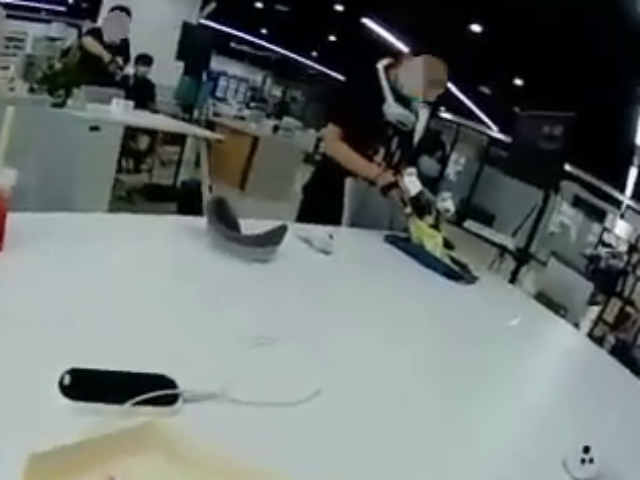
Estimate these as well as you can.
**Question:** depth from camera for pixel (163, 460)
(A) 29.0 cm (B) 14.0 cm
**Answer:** (A)

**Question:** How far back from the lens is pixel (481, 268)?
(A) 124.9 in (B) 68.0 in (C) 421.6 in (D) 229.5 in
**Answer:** (B)

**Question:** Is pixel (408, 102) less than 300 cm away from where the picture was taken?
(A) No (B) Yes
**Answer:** (B)

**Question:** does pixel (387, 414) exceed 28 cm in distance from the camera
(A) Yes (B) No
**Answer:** (A)

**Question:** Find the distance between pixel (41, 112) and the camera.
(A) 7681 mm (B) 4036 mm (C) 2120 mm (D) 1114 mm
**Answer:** (D)

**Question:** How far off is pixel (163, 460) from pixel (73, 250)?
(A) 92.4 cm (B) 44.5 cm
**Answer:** (B)

